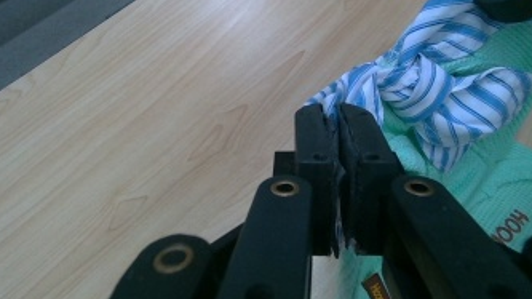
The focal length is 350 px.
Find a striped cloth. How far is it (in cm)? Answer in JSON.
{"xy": [454, 107], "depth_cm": 12.4}
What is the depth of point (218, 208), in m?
0.235
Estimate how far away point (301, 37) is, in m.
0.312
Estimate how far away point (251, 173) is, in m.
0.247
